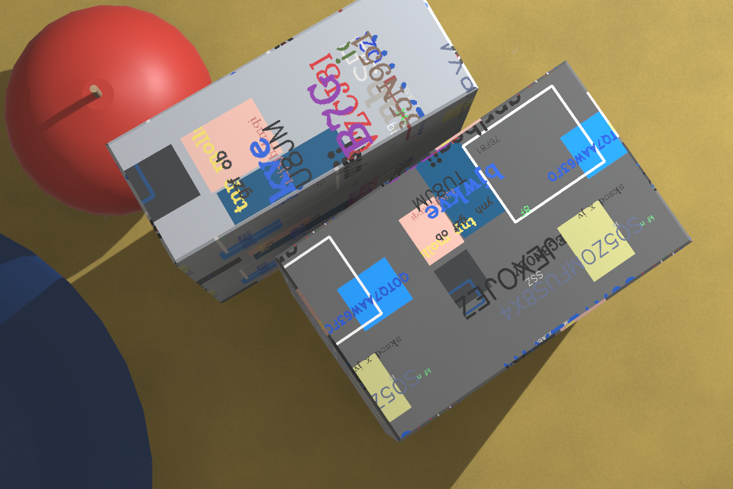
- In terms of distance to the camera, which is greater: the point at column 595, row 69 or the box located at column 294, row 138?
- the point at column 595, row 69
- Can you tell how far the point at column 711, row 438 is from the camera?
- ~0.644 metres
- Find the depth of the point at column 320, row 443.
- ~0.642 metres
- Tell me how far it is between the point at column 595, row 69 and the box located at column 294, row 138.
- ~0.216 metres
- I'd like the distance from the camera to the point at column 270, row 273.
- ~0.642 metres
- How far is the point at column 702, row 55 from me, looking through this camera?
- ~0.656 metres
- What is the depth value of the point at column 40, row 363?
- ~0.633 metres
